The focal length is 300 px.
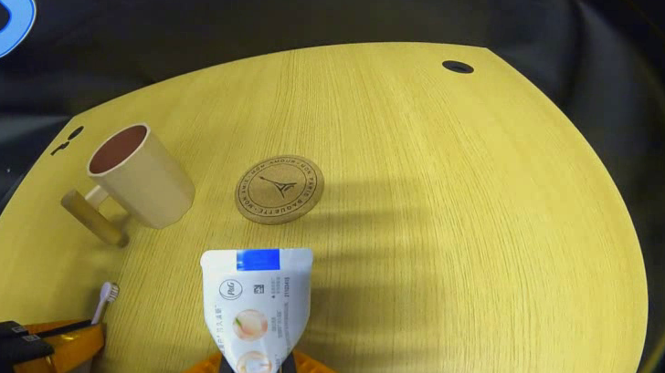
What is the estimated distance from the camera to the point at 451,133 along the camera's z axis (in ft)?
1.038

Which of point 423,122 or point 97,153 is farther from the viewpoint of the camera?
point 423,122

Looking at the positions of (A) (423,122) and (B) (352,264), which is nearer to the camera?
(B) (352,264)

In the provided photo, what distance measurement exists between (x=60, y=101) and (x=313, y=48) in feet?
2.150

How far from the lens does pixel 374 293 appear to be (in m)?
0.203

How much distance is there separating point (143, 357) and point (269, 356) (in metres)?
0.165

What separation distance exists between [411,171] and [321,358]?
0.204 m

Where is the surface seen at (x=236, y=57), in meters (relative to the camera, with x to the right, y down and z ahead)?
(-0.179, -0.315, 0.541)

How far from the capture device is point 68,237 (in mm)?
280

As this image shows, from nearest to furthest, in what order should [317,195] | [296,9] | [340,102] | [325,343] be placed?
[325,343]
[317,195]
[340,102]
[296,9]

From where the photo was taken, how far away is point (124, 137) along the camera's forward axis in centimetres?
24.8

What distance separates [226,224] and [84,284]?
0.641 feet

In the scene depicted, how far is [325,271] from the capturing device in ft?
0.722

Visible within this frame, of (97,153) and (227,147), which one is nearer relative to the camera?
(97,153)

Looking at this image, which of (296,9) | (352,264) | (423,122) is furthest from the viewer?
(296,9)

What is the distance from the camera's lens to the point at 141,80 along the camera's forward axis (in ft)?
1.777

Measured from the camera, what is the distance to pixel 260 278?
0.116 metres

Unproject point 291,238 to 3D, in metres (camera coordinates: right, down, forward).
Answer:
(-0.034, 0.050, 0.245)

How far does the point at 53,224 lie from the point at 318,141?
434 millimetres

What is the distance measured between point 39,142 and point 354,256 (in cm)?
95.2

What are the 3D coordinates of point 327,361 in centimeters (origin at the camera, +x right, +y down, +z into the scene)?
(0.4, 13.4, 16.9)

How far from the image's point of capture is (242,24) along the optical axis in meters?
0.463

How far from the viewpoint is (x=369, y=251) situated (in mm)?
229
